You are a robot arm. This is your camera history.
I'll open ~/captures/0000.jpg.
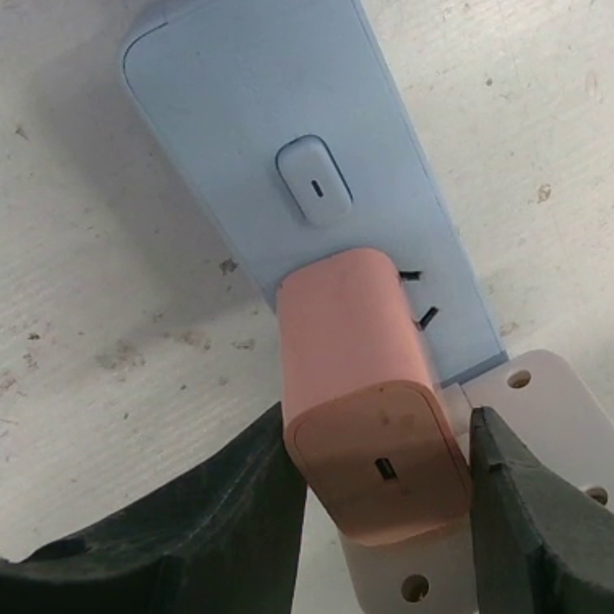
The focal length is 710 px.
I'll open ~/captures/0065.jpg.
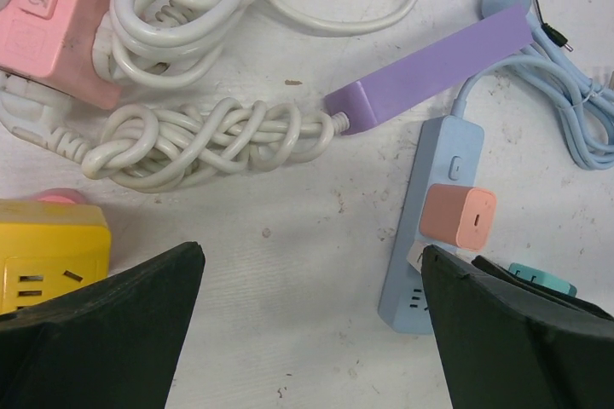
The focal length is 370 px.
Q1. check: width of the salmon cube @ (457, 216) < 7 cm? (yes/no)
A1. Yes

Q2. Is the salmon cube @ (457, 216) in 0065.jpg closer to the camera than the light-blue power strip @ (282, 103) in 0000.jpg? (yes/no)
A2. No

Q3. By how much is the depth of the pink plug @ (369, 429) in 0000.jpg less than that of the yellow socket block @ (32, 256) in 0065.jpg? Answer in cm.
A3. 2.8 cm

